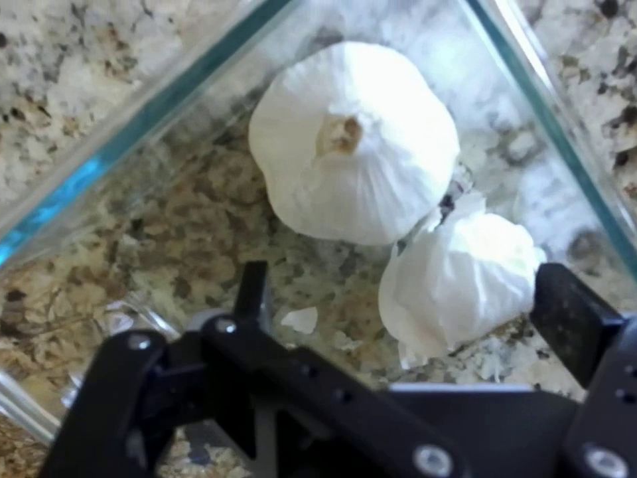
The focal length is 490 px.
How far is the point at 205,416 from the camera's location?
11.6 centimetres

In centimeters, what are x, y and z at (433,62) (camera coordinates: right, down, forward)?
(3.9, -6.0, 16.5)

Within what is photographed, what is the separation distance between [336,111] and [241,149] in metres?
0.06

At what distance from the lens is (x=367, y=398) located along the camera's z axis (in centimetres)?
8.4

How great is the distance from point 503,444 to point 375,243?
0.245ft

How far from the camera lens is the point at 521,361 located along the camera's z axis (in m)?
0.21

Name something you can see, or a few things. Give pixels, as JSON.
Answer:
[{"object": "glass bowl", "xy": [588, 172]}]

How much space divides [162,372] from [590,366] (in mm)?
110

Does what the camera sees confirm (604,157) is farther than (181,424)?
Yes

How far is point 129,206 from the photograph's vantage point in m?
0.18

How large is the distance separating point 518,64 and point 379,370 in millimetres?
129

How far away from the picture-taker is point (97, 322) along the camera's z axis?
19.6cm

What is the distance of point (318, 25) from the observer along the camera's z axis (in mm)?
159

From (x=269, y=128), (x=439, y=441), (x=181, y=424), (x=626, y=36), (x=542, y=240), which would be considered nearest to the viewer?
(x=439, y=441)

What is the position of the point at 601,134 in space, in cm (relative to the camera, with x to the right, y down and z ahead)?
(10.1, -3.7, 17.5)

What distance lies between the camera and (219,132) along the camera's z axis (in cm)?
17.0

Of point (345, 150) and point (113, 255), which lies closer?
point (345, 150)

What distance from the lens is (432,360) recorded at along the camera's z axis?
8.07 inches
